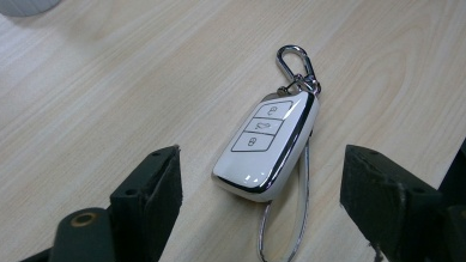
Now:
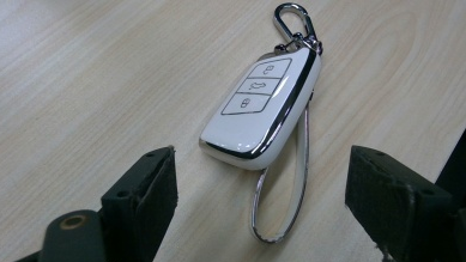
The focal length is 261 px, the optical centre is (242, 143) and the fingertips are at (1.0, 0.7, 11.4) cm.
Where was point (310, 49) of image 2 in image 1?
[308, 93]
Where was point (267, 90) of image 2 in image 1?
[271, 130]
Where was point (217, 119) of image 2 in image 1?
[227, 155]
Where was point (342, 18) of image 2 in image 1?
[338, 58]
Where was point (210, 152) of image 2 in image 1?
[220, 184]
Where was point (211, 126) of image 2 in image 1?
[222, 161]
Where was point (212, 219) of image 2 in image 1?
[223, 245]
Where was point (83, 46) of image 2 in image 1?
[108, 87]
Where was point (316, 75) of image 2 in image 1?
[315, 116]
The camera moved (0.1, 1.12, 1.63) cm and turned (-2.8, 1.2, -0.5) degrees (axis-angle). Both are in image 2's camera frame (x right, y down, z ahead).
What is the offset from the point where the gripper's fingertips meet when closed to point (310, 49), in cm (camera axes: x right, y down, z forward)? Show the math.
Match in image 1: (308, 93)
Lens distortion: small
Without the rotation = (308, 93) rotated by (2.8, -1.2, 0.5) degrees = (303, 80)
Disparity in y = 80 - 49 = 31 px
Pixels from centre = 80 - 143 = -63 px
Depth = (focal length * move down - pixels from centre * move ahead) / disparity = (261 * 1.12 - (-63) * 1.63) / 31 = (292.32 - (-102.69)) / 31 = 395.01 / 31 = 12.7 cm
Right of the camera = (x - centre x) * depth / focal length = (310 - 242) * 12.7 / 261 = 3.3 cm
Down from the camera = (y - centre y) * depth / focal length = (49 - 143) * 12.7 / 261 = -4.6 cm
Offset = (right, down, depth) - fingertips = (3.3, -4.6, 12.7) - (1.0, 0.7, 11.4) = (2.3, -5.3, 1.3) cm
Between the fingers? no
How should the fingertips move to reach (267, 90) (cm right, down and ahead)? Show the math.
Match in image 1: (271, 130)
Lens distortion: small
Without the rotation = (271, 130) rotated by (2.8, -1.2, 0.5) degrees = (266, 117)
Disparity in y = 117 - 90 = 27 px
Pixels from centre = 117 - 143 = -26 px
Depth = (focal length * move down - pixels from centre * move ahead) / disparity = (261 * 1.12 - (-26) * 1.63) / 27 = (292.32 - (-42.38)) / 27 = 334.7 / 27 = 12.4 cm
Right of the camera = (x - centre x) * depth / focal length = (267 - 242) * 12.4 / 261 = 1.2 cm
Down from the camera = (y - centre y) * depth / focal length = (90 - 143) * 12.4 / 261 = -2.5 cm
Offset = (right, down, depth) - fingertips = (1.2, -2.5, 12.4) - (1.0, 0.7, 11.4) = (0.2, -3.2, 1.0) cm
Between the fingers? no
